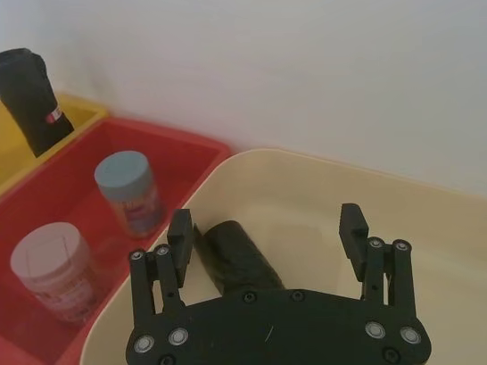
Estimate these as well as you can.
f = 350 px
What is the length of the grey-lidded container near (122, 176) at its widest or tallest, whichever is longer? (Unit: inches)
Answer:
I make the grey-lidded container near (122, 176) about 3.5 inches.
